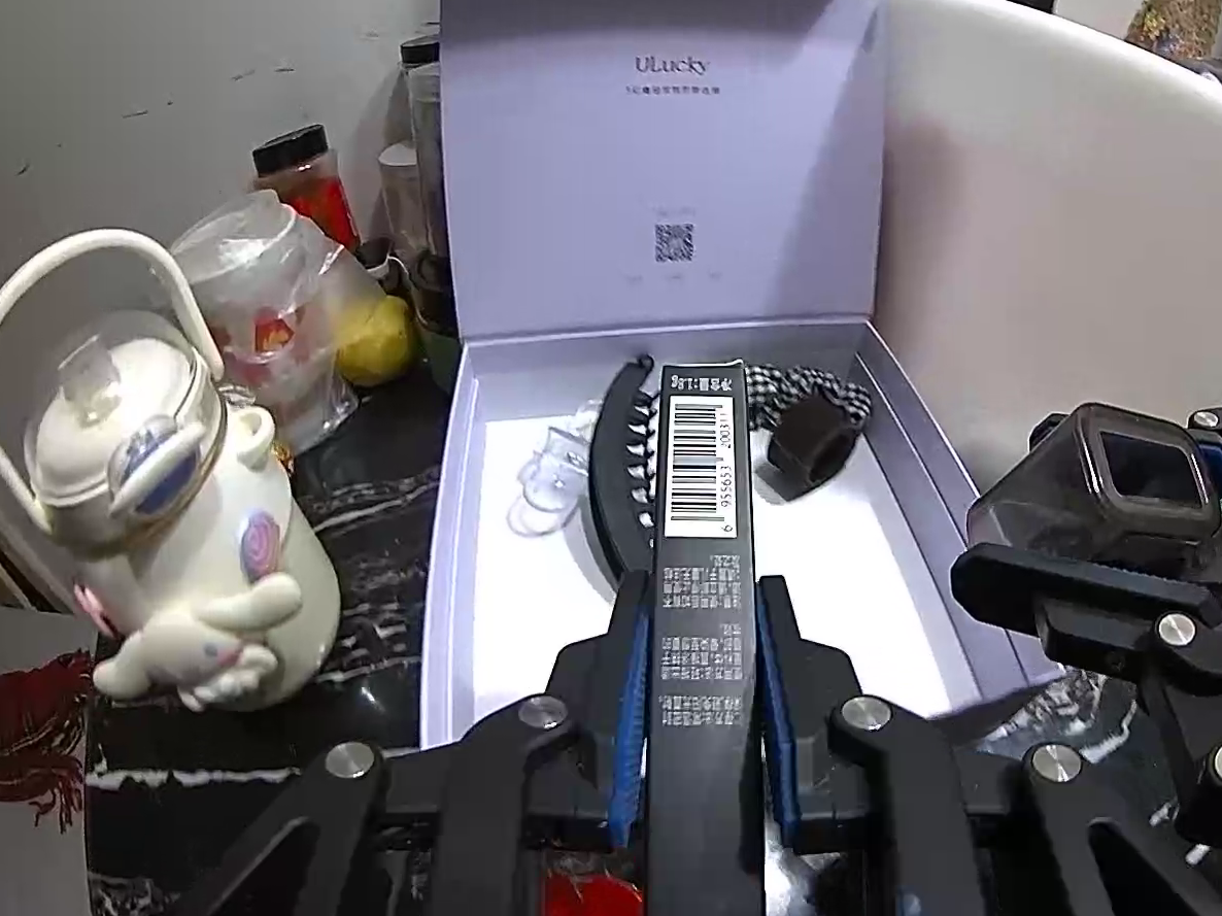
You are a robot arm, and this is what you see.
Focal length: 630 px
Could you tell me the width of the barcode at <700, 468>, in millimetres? Roughly 13 mm.
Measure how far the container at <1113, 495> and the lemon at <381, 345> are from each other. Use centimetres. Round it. Roughly 37 cm.
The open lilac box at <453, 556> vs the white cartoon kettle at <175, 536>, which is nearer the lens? The white cartoon kettle.
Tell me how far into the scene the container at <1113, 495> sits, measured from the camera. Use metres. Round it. Roughly 0.10 m.
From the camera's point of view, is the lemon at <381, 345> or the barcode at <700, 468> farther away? The lemon.
